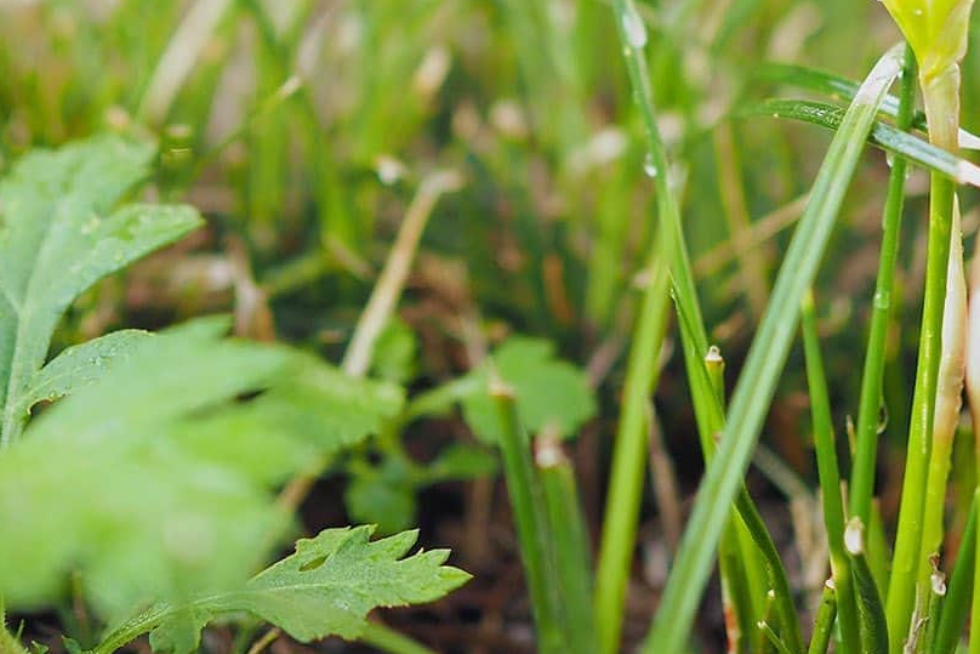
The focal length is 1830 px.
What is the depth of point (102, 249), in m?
0.21
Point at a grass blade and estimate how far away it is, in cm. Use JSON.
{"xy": [627, 3], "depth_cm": 20.8}
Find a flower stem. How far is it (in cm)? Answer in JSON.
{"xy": [929, 369], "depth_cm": 18.1}
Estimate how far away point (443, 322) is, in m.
0.27
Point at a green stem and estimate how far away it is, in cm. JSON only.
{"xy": [761, 375], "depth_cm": 16.8}
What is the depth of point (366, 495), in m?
0.24
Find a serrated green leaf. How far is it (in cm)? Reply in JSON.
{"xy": [317, 589], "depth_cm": 18.4}
